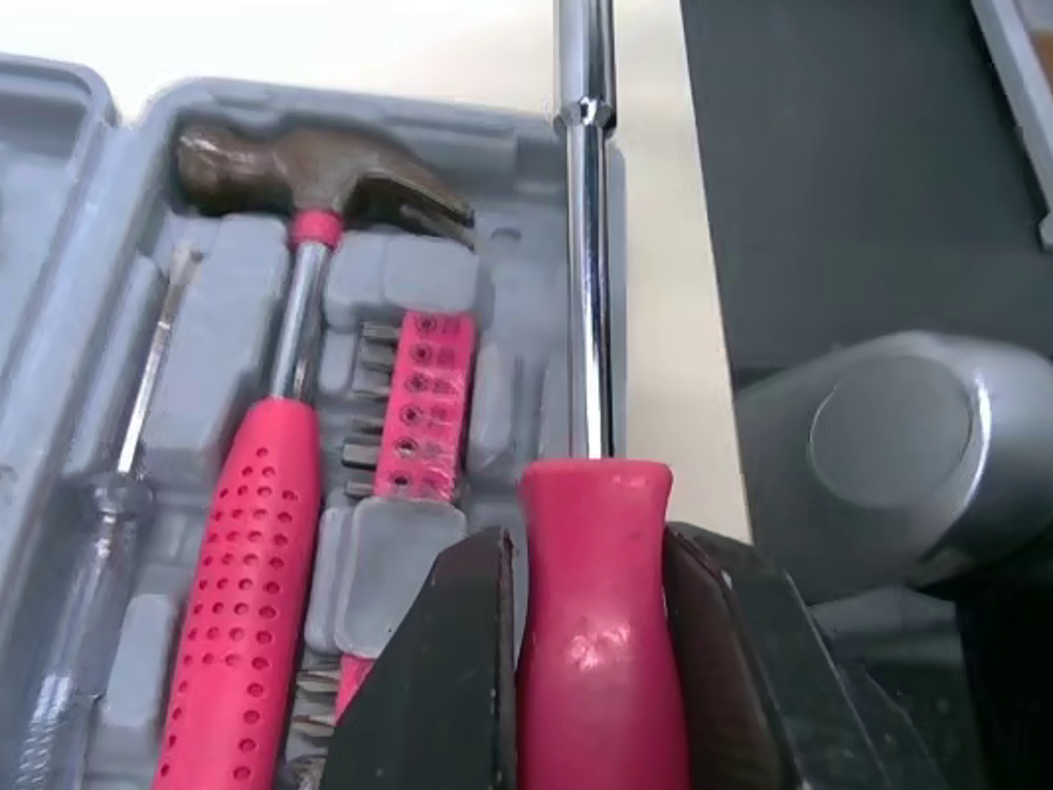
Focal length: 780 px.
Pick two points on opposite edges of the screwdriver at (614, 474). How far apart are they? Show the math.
True size ≈ 1.7 cm
Edges: (524, 474), (670, 474)
Size in the image = 670 − 524 = 146 px
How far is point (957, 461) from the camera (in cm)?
25.0
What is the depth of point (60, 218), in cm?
17.5
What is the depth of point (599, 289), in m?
0.109
